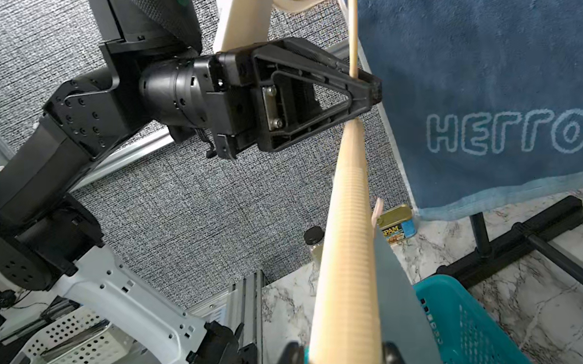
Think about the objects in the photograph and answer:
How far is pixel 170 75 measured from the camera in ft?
0.890

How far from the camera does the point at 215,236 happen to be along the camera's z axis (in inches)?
32.71

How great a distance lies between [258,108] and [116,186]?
2.125ft

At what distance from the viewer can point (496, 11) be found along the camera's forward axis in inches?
10.95

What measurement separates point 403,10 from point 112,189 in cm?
68.8

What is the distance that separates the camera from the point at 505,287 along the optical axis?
19.59 inches

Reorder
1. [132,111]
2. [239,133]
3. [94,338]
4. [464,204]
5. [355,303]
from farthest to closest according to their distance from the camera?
[94,338] > [464,204] > [132,111] > [239,133] > [355,303]

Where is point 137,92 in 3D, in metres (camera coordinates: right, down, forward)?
(-0.124, -0.069, 0.295)

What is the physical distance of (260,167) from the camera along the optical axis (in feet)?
2.561

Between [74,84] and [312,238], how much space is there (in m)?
0.486

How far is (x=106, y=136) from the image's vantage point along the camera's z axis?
1.032 ft

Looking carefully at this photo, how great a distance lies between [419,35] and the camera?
0.314 meters

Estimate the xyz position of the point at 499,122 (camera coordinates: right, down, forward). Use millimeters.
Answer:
(226, -60, 325)

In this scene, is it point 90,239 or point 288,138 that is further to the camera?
point 90,239

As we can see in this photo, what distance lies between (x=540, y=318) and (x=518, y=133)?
0.287m

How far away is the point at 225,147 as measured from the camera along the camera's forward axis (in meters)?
0.227

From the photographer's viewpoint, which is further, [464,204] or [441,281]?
[441,281]
